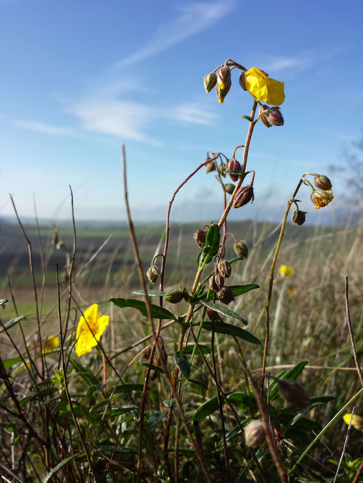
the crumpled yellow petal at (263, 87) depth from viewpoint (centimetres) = 15.0
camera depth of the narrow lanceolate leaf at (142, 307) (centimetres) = 15.5
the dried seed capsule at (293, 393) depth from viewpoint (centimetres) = 11.5
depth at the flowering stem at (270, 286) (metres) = 0.148
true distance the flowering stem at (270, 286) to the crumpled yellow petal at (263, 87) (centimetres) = 6.3
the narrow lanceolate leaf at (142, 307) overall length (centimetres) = 2.2
